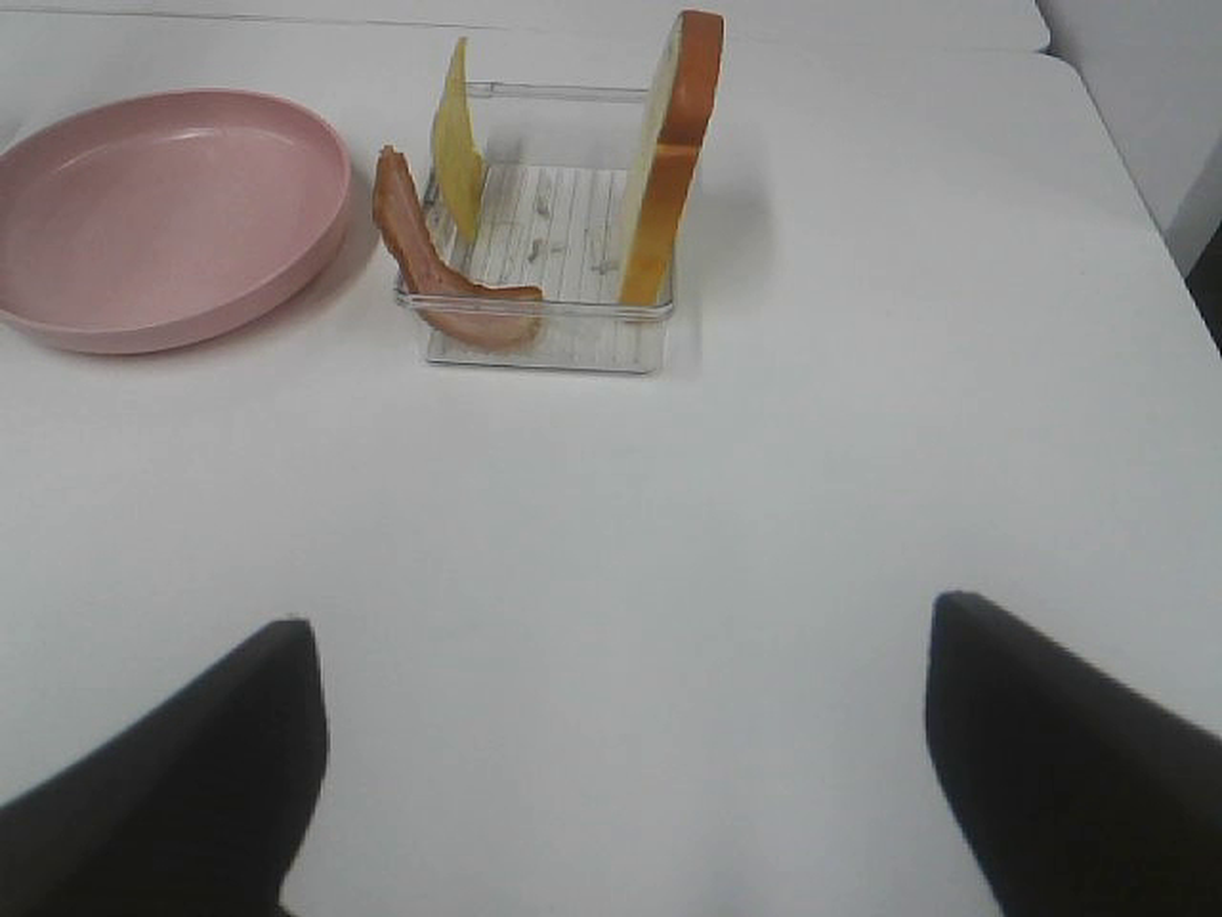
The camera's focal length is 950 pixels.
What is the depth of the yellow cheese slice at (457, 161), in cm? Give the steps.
Actual size ~ 8.6 cm
Endpoints: (445, 79), (470, 242)
Apparent size = sqrt((470 - 445)**2 + (242 - 79)**2) = 165 px
Distance from the camera = focal length * actual size / apparent size = 950 * 8.6 / 165 = 49.5 cm
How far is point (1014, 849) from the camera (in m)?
0.099
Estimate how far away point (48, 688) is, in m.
0.372
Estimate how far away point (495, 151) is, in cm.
59.2
